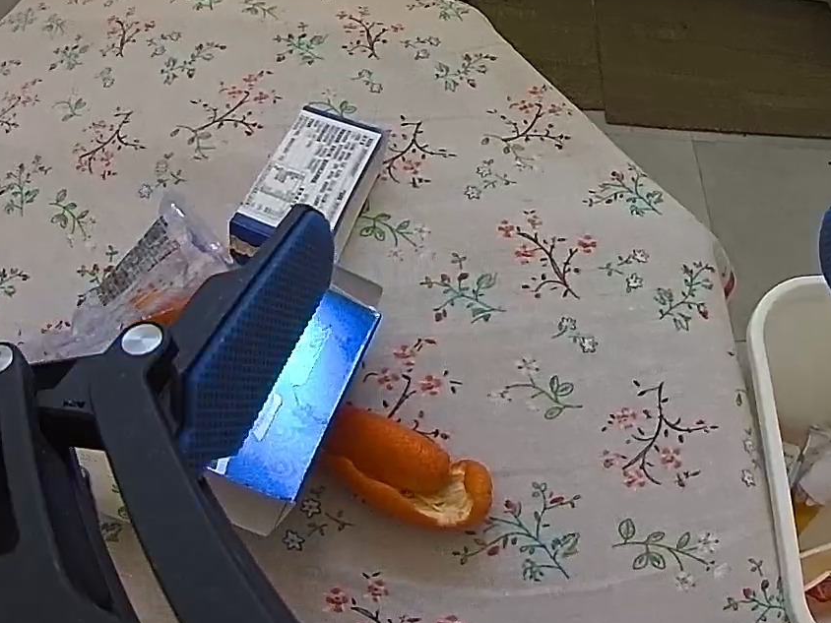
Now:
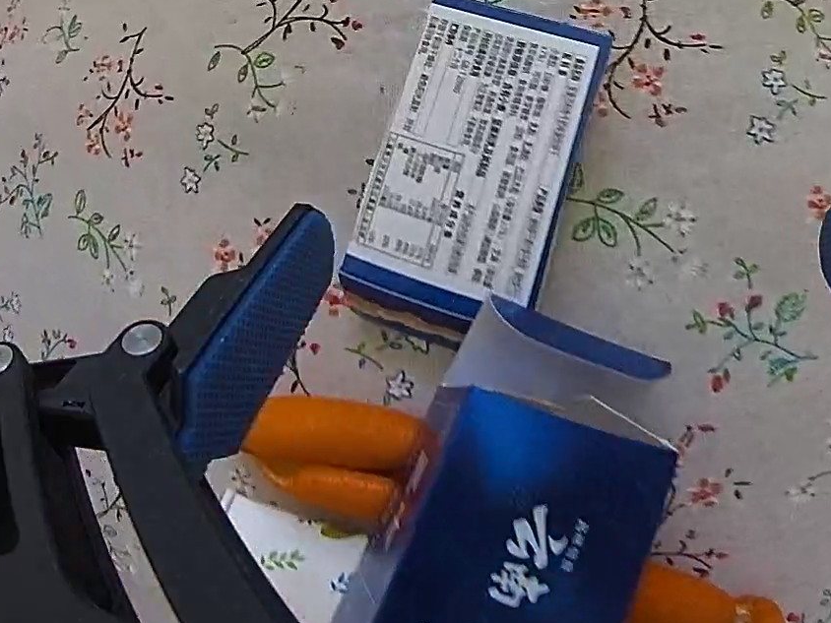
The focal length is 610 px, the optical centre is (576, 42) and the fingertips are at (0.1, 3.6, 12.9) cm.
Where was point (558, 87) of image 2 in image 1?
[358, 149]
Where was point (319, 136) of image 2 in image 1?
[230, 174]
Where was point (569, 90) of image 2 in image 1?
[363, 150]
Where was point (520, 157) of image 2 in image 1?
[334, 176]
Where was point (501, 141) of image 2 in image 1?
[326, 168]
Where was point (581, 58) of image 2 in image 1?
[372, 138]
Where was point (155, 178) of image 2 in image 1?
[121, 187]
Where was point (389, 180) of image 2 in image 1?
[266, 180]
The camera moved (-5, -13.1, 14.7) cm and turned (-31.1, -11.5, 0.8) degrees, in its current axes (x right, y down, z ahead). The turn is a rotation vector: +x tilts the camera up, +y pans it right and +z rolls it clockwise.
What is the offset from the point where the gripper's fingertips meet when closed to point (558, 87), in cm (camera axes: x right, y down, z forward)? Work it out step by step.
Same point in image 1: (358, 149)
Lens distortion: small
With the camera's turn undone = (358, 149) rotated by (31.1, 11.5, -0.8) degrees = (482, -190)
Shift in y = -190 − 87 = -277 px
Pixels from centre = -190 − 42 = -232 px
Depth = (focal length × move down − pixels from centre × move ahead) / shift = (610 × (-13.1) − (-232) × 14.7) / (-277) = (-7991 − (-3410.4)) / (-277) = -4580.6 / (-277) = 16.5 cm
Right of the camera = (x − centre x) × depth / focal length = (558 − 576) × 16.5 / 610 = -0.5 cm
Down from the camera = (y − centre y) × depth / focal length = (87 − 42) × 16.5 / 610 = 1.2 cm
From the fingertips = (right, down, depth) − fingertips = (-0.5, 1.2, 16.5) − (0.1, 3.6, 12.9) = (-0.6, -2.4, 3.6) cm
Would closing now pinch that exact spot? no
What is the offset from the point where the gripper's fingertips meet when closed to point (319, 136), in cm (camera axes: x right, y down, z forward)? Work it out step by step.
Same point in image 1: (230, 174)
Lens distortion: too large to triangulate
Estimated depth ≈ 18.8 cm
Right of the camera ≈ -8.5 cm
Down from the camera ≈ 3.1 cm
From the fingertips = (right, down, depth) − fingertips = (-8.5, 3.1, 18.8) − (0.1, 3.6, 12.9) = (-8.6, -0.5, 5.9) cm
Would closing now pinch that exact spot? no
